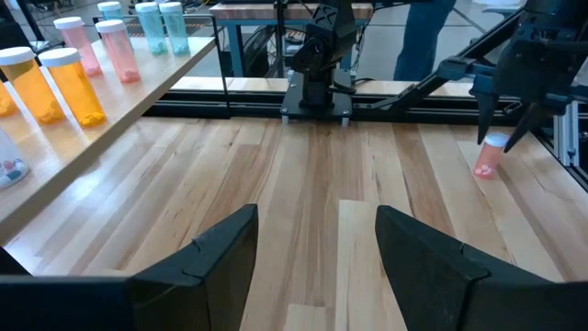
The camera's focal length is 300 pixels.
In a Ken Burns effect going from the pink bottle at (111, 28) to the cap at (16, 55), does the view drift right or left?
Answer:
left
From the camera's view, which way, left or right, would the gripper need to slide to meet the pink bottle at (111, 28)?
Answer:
left
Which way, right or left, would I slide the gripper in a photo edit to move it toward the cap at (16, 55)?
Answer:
left
